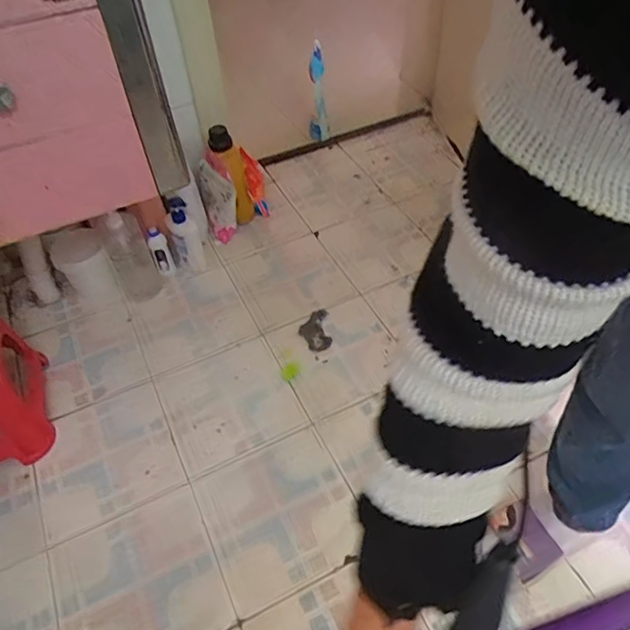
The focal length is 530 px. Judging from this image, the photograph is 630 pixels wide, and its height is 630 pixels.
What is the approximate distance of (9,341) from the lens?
105.6 centimetres

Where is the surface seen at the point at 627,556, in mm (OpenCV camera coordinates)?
(478, 369, 802)

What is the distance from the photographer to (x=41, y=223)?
90.5 centimetres

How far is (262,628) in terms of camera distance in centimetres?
77.3

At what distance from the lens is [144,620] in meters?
0.795

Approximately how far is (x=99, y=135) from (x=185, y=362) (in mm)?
490

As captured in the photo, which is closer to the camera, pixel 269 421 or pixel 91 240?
pixel 269 421

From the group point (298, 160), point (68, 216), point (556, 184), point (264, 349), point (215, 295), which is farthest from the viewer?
point (298, 160)

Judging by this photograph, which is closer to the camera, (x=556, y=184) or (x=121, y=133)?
(x=556, y=184)

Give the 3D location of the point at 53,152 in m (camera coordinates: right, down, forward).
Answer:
(-0.410, -0.255, 0.827)

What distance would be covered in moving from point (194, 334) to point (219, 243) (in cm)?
28.4

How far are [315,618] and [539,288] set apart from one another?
0.735 m

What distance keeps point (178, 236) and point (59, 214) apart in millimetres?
335

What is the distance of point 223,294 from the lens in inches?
48.09

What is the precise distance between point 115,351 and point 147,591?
51.0 centimetres

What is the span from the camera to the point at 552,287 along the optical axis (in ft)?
0.684

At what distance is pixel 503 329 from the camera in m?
0.234

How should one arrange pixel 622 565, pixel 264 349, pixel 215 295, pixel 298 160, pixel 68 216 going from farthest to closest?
pixel 298 160
pixel 215 295
pixel 264 349
pixel 68 216
pixel 622 565

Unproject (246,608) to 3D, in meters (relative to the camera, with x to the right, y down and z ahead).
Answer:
(-0.104, 0.442, 0.791)

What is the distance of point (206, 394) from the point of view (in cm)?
106.3

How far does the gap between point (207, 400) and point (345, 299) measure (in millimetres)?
375

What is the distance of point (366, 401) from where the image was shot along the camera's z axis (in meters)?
1.015

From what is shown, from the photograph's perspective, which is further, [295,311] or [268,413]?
[295,311]
